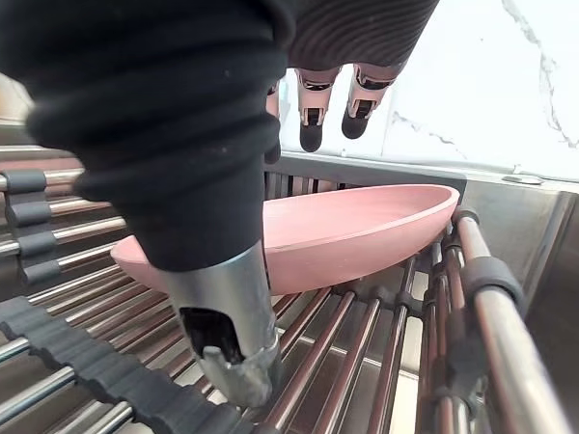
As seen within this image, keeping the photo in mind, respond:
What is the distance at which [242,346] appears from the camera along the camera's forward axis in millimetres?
66

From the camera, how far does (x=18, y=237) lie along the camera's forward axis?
14.9cm

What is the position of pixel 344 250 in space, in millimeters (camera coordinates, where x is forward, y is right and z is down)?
(103, 19, 12)

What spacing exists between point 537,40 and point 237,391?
43.7 centimetres

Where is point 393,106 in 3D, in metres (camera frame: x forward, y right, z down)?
(0.376, 0.131, -0.139)

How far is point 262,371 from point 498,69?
408 mm

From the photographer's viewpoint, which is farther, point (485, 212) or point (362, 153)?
point (362, 153)

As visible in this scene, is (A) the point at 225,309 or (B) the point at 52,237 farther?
(B) the point at 52,237

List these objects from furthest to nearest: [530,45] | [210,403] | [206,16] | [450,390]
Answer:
[530,45]
[210,403]
[450,390]
[206,16]

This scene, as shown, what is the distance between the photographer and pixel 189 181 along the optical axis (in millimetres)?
46

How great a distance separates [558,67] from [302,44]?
1.260 ft

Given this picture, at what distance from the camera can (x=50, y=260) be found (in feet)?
0.526

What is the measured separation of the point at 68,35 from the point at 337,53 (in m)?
0.063

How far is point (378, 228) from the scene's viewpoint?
107 millimetres

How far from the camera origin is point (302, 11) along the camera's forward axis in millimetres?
65

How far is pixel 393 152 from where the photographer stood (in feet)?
1.253

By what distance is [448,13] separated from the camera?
34.7 centimetres

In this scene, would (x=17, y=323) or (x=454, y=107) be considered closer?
(x=17, y=323)

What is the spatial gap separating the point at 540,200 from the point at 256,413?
10.25 inches

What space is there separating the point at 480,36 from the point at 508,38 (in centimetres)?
2.8

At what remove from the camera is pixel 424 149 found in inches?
14.52

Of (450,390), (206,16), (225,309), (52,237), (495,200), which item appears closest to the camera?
(206,16)

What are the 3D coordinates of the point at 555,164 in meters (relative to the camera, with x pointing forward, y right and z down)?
(0.323, 0.288, -0.057)
